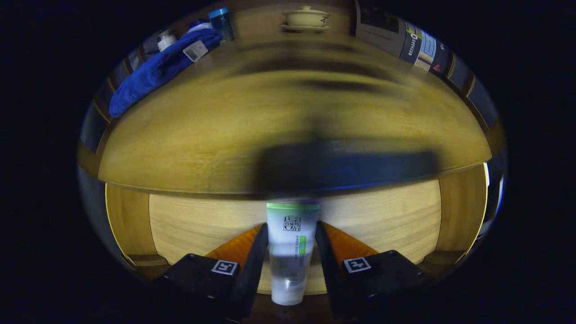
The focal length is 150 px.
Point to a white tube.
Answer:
[290,254]

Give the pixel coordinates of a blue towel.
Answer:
(152, 74)

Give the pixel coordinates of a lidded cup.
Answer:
(307, 18)

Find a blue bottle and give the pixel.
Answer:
(222, 23)

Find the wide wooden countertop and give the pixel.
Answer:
[202,134]

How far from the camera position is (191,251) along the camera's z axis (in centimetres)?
13.6

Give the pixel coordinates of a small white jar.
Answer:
(166,40)
